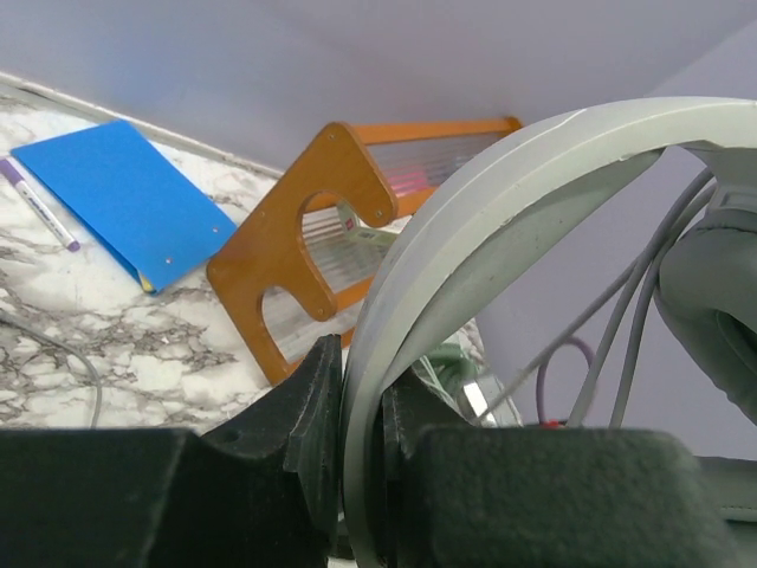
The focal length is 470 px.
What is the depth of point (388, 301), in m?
0.10
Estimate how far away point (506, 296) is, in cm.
99.2
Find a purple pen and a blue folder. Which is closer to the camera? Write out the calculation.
Purple pen: at (8, 172), depth ≈ 50.7 cm
Blue folder: at (135, 201), depth ≈ 58.4 cm
Depths: 50.7 < 58.4
Closer: purple pen
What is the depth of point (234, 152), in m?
0.76
